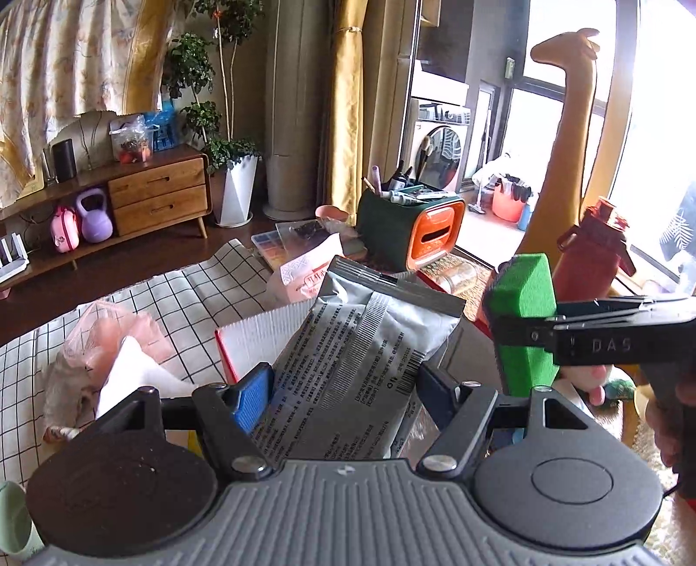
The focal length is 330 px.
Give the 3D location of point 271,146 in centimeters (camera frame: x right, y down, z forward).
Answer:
(-41.0, -80.1, 167.4)

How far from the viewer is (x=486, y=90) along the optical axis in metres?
2.10

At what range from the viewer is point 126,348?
1.023 ft

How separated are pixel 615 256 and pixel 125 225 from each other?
1.77 m

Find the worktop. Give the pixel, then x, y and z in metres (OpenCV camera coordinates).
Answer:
(174,296), at (-0.297, 0.012, 0.516)

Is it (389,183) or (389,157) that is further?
(389,157)

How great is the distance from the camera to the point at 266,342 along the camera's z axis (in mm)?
368

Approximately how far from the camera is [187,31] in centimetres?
113.4

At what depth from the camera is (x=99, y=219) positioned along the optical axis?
3.946 feet

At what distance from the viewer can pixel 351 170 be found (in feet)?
5.44

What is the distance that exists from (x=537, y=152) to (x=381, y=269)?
2.62 m

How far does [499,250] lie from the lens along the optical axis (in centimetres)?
201.9

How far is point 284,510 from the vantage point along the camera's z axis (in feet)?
0.15

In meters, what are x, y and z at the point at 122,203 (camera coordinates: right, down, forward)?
(-1.052, -0.406, 1.247)

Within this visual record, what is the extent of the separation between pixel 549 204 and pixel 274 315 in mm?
976

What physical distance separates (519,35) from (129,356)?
3252 millimetres

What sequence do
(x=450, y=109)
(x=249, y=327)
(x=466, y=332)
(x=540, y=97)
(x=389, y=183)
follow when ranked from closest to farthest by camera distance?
(x=249, y=327), (x=466, y=332), (x=389, y=183), (x=450, y=109), (x=540, y=97)

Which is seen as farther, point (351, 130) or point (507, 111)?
point (507, 111)
